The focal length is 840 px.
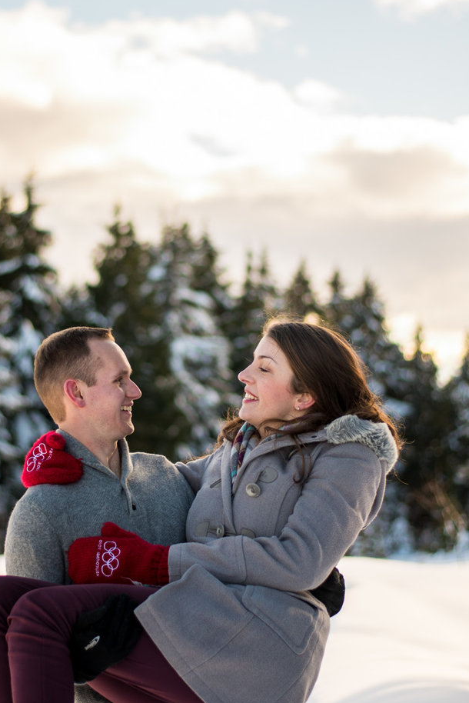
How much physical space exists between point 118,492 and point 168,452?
917 inches

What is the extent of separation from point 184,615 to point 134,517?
0.49 metres

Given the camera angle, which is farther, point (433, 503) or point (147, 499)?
point (433, 503)

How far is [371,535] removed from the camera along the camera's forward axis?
2850 cm

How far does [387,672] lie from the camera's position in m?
5.25

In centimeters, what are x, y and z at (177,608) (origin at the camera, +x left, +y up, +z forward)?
(16, -70, 231)

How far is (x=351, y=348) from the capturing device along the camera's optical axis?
3032 mm

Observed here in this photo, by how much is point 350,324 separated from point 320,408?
32.4m

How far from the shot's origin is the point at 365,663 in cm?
562

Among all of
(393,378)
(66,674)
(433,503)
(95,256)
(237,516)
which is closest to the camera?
(66,674)

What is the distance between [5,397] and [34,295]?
425 cm

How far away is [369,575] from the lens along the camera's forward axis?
9.27m

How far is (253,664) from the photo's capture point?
7.75 feet

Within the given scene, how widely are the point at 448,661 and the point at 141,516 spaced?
4.13m

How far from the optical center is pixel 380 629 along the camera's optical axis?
7.08 metres

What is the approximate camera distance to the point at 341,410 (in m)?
2.87

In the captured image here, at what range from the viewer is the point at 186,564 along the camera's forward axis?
239 cm

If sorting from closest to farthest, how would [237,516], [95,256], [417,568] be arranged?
[237,516] → [417,568] → [95,256]

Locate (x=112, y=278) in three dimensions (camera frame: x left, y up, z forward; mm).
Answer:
(4163, 2506, 28324)

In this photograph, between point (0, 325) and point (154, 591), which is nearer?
point (154, 591)

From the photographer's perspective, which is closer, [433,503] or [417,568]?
[417,568]

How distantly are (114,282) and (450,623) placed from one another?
21828mm

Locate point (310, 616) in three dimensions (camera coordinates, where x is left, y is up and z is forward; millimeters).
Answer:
(-215, -759, 2457)
